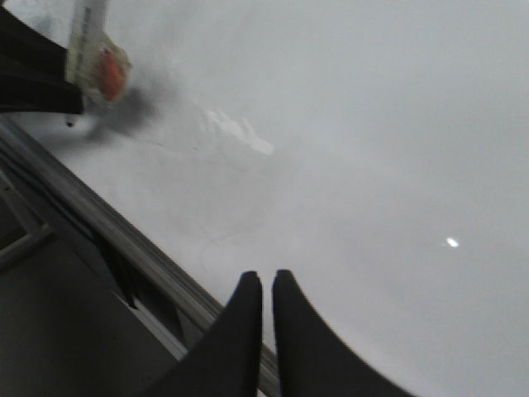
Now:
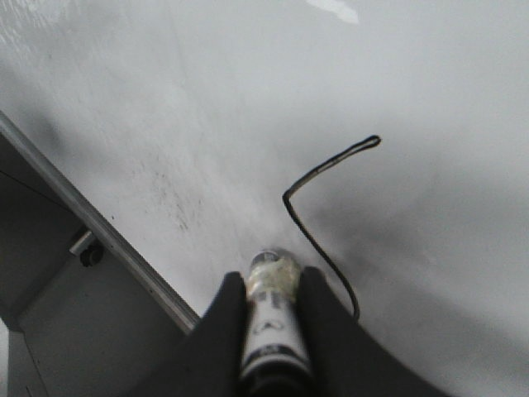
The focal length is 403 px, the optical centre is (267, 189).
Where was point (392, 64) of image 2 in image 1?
out of view
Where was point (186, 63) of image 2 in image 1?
out of view
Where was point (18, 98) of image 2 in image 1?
out of view
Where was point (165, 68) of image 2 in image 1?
out of view
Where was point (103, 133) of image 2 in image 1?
hidden
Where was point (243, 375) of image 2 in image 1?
on the gripper
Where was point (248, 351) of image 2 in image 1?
on the gripper
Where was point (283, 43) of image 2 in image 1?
out of view
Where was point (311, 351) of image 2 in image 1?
on the gripper
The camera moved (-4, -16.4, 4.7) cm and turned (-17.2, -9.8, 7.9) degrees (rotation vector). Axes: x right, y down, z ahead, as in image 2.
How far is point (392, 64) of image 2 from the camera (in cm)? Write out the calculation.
Same point in image 1: out of view, so can't triangulate
Depth by eye ≈ 14.2 cm
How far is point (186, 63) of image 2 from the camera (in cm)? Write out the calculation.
Same point in image 1: out of view, so can't triangulate
Depth by eye ≈ 20.7 cm
